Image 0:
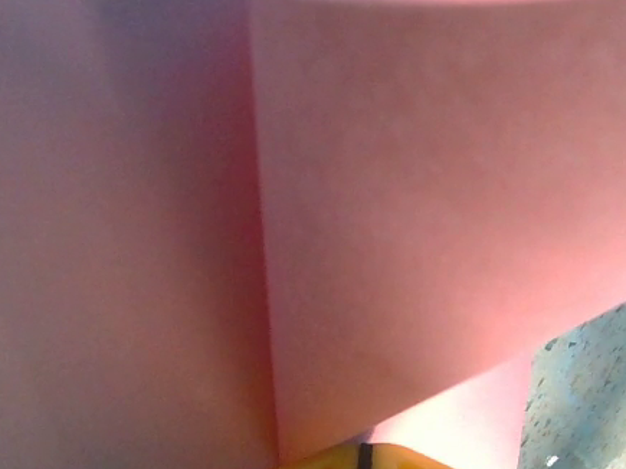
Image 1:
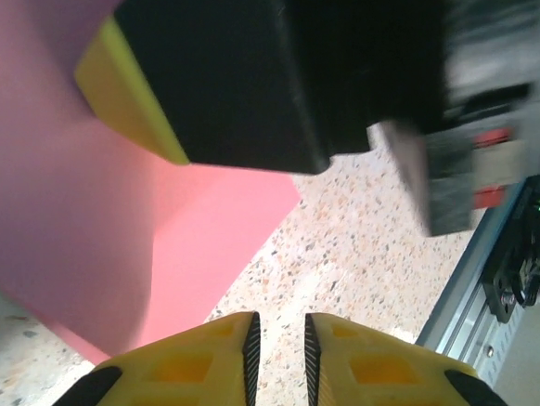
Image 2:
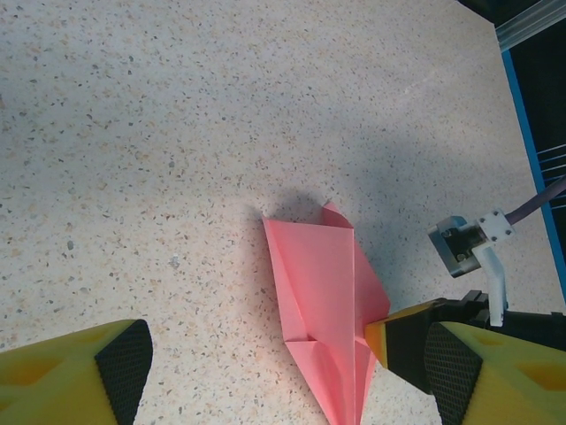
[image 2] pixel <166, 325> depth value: 22.7 cm
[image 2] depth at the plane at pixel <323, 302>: 26.9 cm
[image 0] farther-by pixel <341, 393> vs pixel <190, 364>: 2.1 cm
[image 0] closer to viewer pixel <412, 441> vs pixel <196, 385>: pixel <196, 385>
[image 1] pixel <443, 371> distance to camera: 6.1 cm
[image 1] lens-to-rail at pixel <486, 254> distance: 31.4 cm
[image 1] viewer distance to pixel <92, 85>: 9.2 cm
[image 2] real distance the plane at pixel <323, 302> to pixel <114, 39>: 25.1 cm
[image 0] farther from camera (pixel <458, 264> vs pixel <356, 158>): pixel <458, 264>
